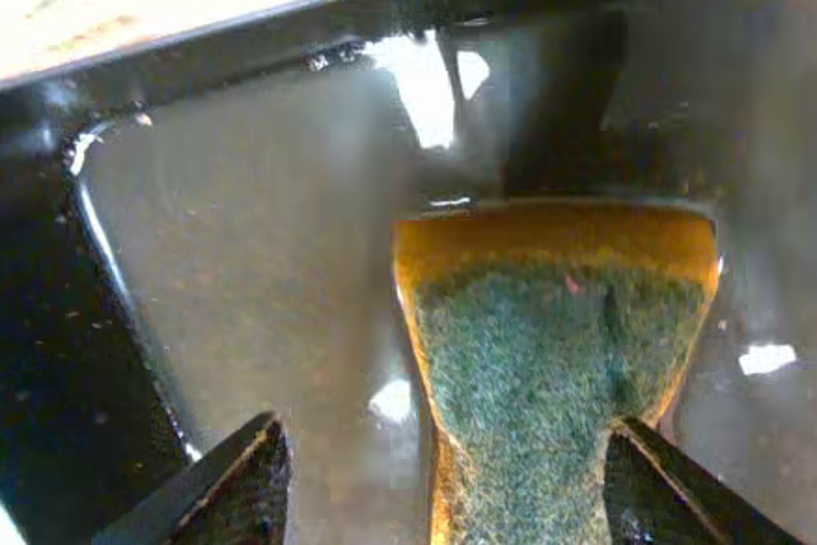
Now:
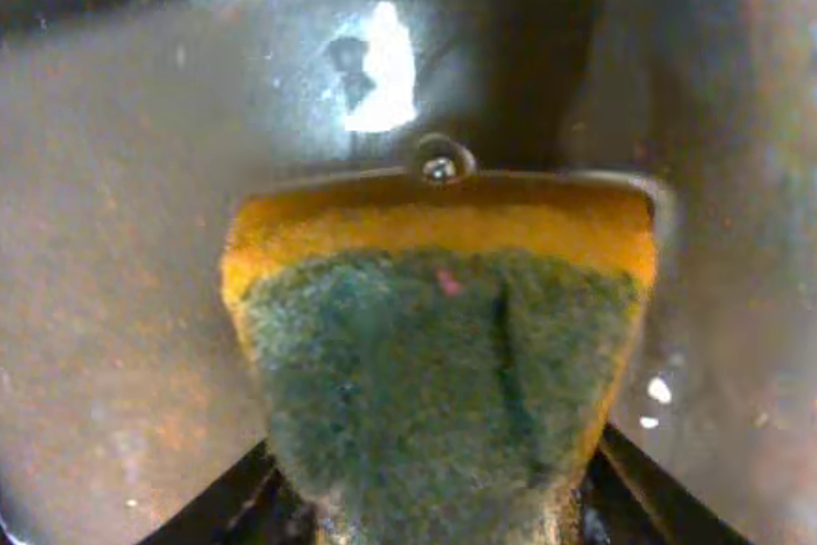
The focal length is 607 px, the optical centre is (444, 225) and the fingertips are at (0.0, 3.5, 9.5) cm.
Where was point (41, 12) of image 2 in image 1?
[229, 79]
